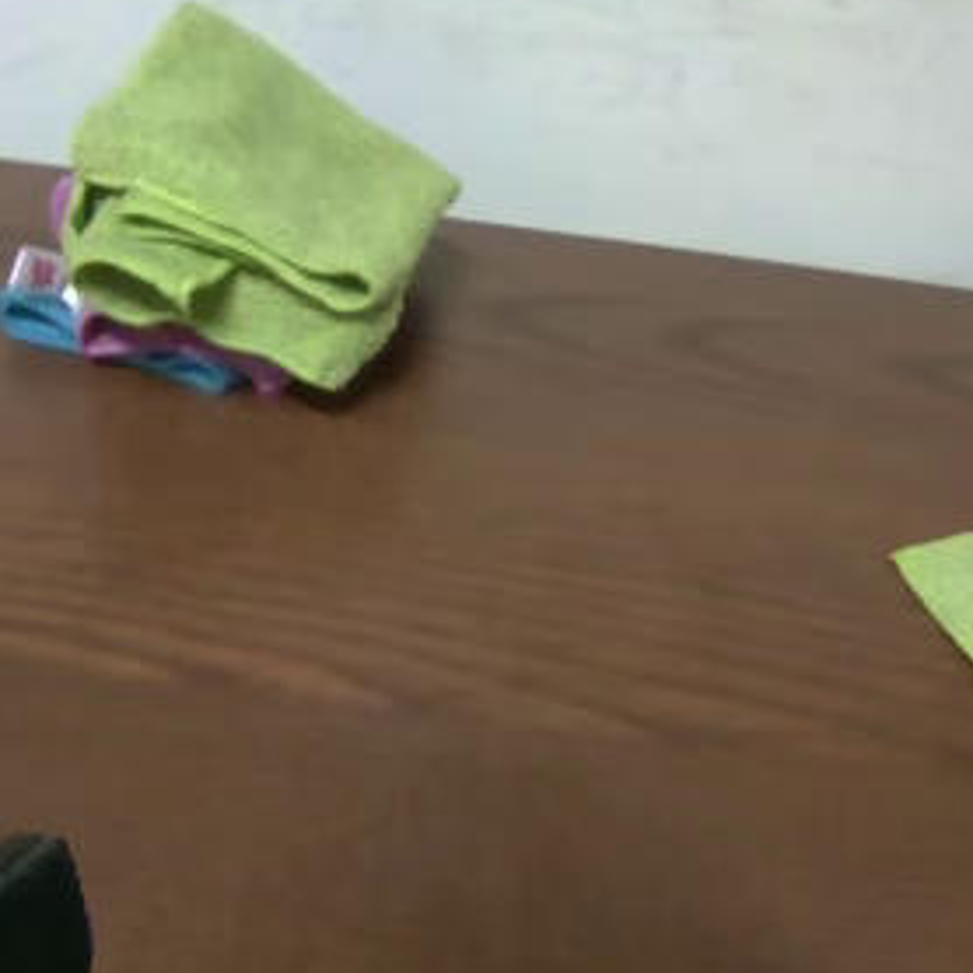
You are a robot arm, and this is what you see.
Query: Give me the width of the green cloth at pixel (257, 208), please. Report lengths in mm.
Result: ~133 mm
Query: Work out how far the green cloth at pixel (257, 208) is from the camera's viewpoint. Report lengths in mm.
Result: ~407 mm
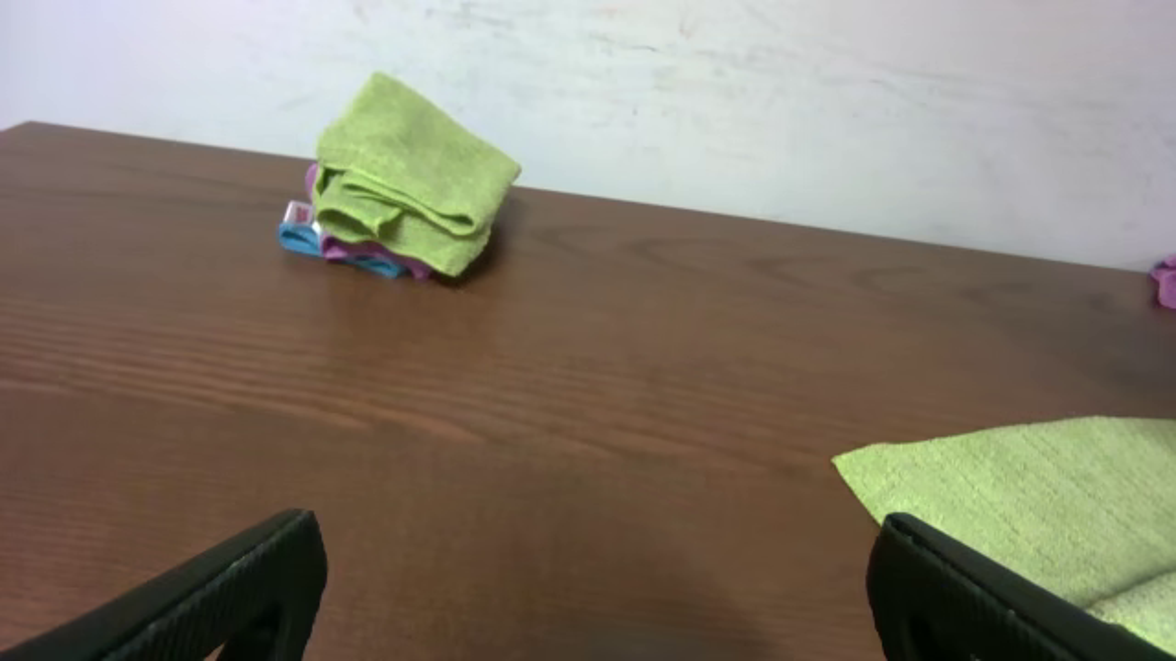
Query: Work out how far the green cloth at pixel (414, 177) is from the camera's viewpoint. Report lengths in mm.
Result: ~410 mm
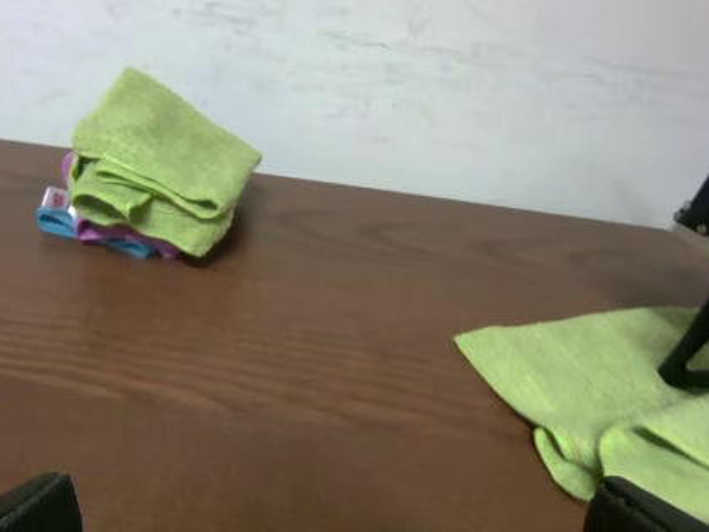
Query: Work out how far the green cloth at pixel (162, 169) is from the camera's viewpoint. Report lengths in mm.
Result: ~406 mm
